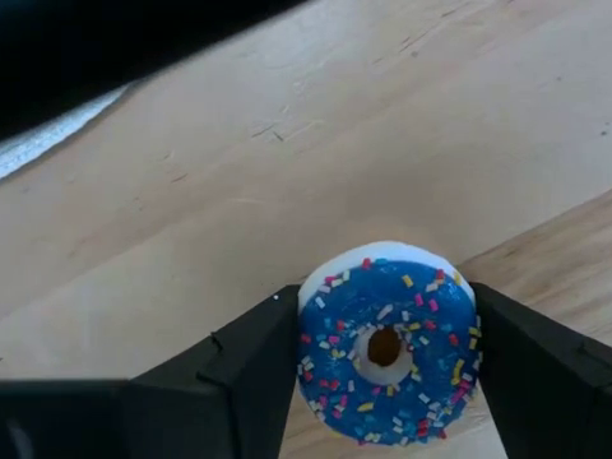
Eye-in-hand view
### In terms of depth, which comes first from the camera: the spot at <131, 198> or the spot at <574, 124>?
The spot at <574, 124>

### The spot at <52, 228> to the spot at <574, 124>, how far? I need it in millimetres. A rough figure will do.
139 millimetres

### Given the spot at <51, 246> and the spot at <361, 311>, return the one farther from the camera.
The spot at <51, 246>

### What's the straight distance from the spot at <460, 98> over to the spot at <361, 311>? I need it in millimetres. A rough figure will do.
55 millimetres

### Give an estimate of the distance between the spot at <131, 198> and the spot at <333, 22>. I need it in millimetres. A rough figure will do.
68 millimetres

### How far into the scene is the spot at <460, 98>, counting from the camera? I need it in millimetres. A rough figure will do.
94 millimetres

